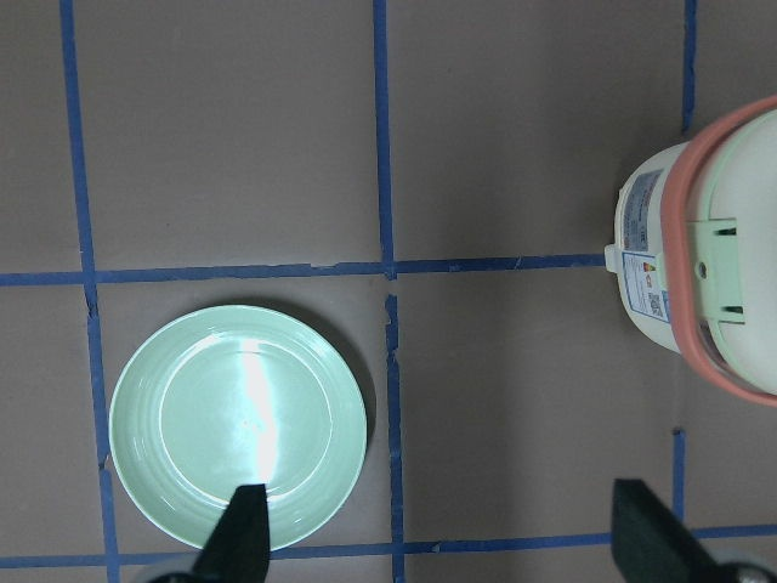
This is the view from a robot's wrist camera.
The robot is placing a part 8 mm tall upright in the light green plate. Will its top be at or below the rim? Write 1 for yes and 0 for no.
1

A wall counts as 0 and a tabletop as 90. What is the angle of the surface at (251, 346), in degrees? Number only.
86

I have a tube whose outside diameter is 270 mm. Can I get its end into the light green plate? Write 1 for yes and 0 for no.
0

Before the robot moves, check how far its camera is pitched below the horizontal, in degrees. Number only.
84

